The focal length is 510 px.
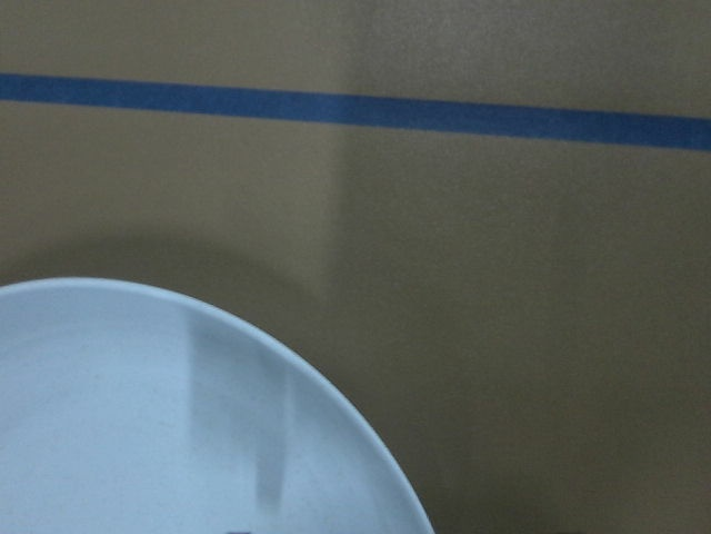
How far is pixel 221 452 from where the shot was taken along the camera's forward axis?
170 mm

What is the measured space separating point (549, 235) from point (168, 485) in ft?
0.49

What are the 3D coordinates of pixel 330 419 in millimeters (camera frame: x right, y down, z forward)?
(-8, 46, 153)

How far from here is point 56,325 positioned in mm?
165

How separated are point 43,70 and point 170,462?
14.6 centimetres

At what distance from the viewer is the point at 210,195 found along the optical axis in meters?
0.18

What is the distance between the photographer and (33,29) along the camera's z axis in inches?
7.32

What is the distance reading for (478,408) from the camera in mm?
166

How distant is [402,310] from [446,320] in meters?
0.01

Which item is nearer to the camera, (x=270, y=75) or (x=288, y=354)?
(x=288, y=354)

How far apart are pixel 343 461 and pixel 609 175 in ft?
0.40

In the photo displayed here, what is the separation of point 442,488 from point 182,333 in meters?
0.10

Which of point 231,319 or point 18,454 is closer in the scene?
point 231,319

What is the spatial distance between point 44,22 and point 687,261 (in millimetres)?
234

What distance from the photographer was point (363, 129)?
17.1 centimetres

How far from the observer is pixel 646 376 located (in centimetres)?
16.0

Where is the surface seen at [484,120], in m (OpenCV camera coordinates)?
(0.041, -0.047, 0.166)

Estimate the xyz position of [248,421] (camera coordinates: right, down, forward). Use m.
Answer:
(-0.035, 0.051, 0.167)

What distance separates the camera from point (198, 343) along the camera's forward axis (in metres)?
0.16

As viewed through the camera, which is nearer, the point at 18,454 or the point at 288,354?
the point at 288,354

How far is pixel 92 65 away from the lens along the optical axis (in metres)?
0.18
